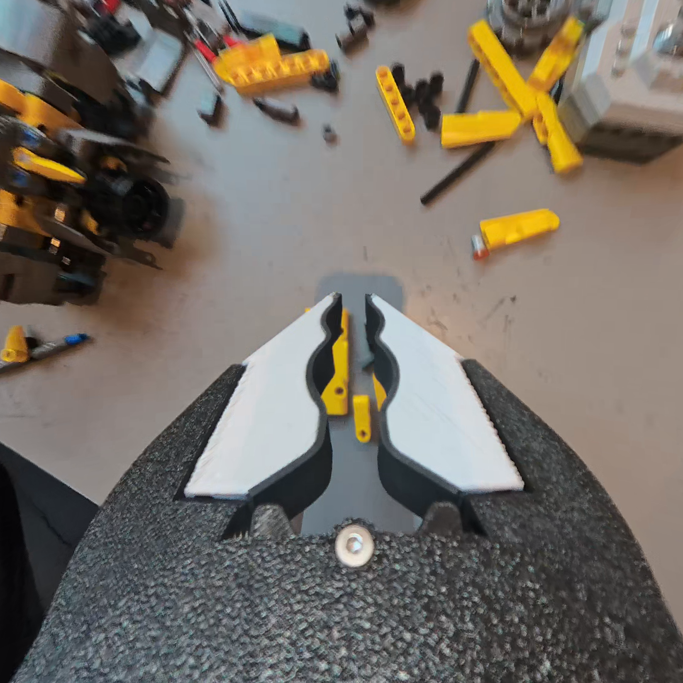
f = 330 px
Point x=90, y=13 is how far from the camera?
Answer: In camera coordinates, point x=90, y=13 has a depth of 20.0cm.
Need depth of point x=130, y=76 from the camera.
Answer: Point x=130, y=76 appears at a camera distance of 18.8cm.
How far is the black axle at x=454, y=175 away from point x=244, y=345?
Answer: The black axle at x=454, y=175 and point x=244, y=345 are 14.9cm apart.
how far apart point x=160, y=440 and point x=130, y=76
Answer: The distance of point x=160, y=440 from point x=130, y=76 is about 21.8cm.
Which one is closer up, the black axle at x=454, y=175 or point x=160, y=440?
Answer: Out of the black axle at x=454, y=175 and point x=160, y=440, closest to the camera is point x=160, y=440.
